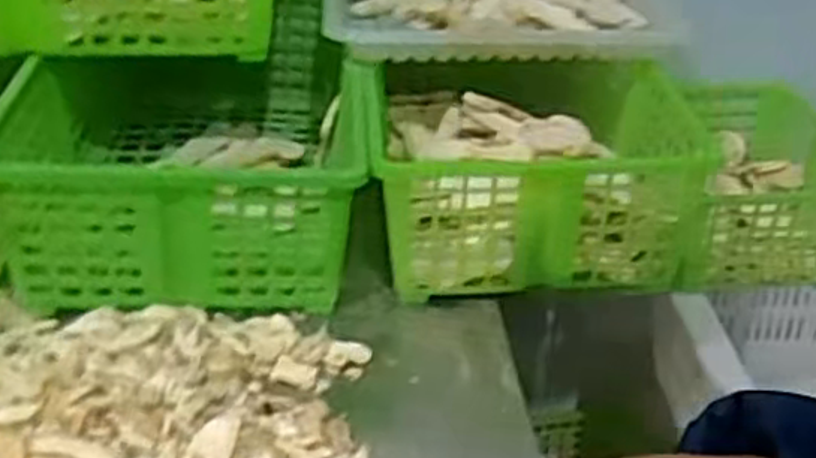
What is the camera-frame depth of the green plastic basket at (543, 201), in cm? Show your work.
Edges: (369, 161), (711, 161)
Real size across the view ~ 23.9 cm
Size in the image = 711 - 369 = 342 px
Focal length ~ 980 px
Distance from the camera = focal length * real size / size in the image = 980 * 23.9 / 342 = 68.5 cm
